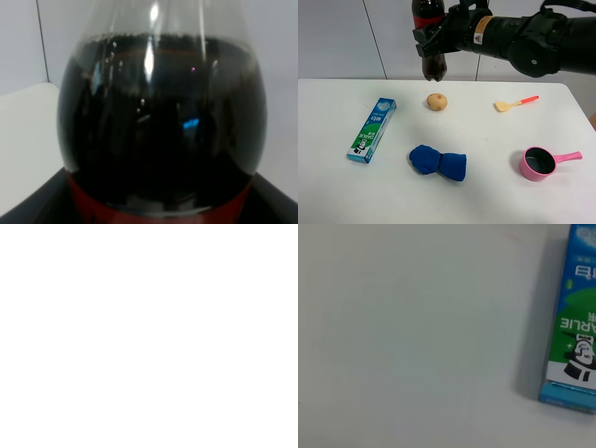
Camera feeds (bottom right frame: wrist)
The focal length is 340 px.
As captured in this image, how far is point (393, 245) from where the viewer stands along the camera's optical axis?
49.1cm

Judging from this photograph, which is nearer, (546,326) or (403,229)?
(546,326)

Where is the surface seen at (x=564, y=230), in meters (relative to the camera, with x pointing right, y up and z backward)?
(0.174, 0.156, -0.501)

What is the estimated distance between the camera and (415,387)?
0.37 m

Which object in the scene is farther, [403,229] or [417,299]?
[403,229]

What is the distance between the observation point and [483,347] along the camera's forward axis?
15.56 inches

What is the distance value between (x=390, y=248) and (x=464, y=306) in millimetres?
152

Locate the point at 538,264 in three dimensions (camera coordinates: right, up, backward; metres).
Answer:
(0.126, 0.098, -0.467)

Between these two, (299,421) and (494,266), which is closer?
(299,421)

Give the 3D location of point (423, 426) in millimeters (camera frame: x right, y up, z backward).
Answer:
(-24, -89, -348)

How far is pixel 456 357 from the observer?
388 mm

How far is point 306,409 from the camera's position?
0.36m

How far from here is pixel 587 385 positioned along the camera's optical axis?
0.32m

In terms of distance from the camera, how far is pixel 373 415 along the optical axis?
0.35 meters

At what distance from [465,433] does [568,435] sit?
9.8cm

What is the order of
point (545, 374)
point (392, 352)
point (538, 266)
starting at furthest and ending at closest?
point (538, 266)
point (392, 352)
point (545, 374)

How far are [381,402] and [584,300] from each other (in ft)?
0.80

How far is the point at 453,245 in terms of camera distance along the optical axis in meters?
0.49

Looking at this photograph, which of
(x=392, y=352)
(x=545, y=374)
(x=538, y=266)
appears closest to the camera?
(x=545, y=374)

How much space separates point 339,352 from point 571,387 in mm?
251

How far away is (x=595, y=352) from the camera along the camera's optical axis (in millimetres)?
341

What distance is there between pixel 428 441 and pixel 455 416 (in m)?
0.04

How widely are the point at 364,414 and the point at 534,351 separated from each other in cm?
19.7
